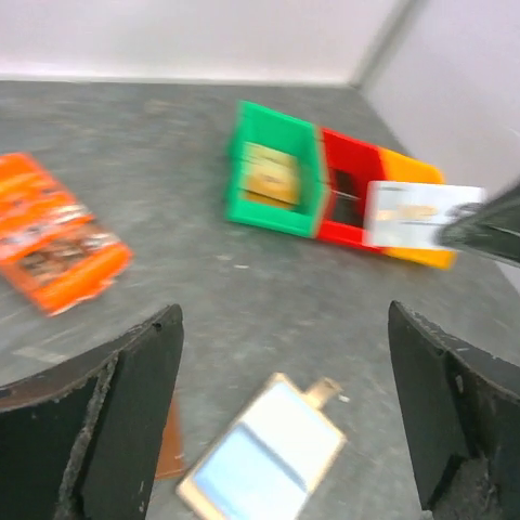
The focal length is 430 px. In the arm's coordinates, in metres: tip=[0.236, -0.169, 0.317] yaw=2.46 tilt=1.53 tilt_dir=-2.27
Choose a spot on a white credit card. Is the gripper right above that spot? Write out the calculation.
White credit card: at (407, 213)
Going straight down, the gripper lands at: (149, 479)
Gap right in the image ≈ 0.144 m
Gap up in the image ≈ 0.173 m
Image right, in the arm's axes = (cos(yaw), sin(yaw)) = (cos(2.46), sin(2.46)) = (-0.777, 0.630)
Image up, in the arm's axes = (-sin(yaw), cos(yaw)) = (-0.630, -0.777)
Move = gap right * image right + gap up * image up = 0.144 * (-0.777, 0.630) + 0.173 * (-0.630, -0.777) = (-0.221, -0.044) m
New position = tip + move = (0.236, -0.169) + (-0.221, -0.044) = (0.015, -0.213) m
Length of the move = sqrt((-0.221)^2 + (-0.044)^2) = 0.225 m
Lined up (within 0.02 m)? 0.225 >= 0.02, so no
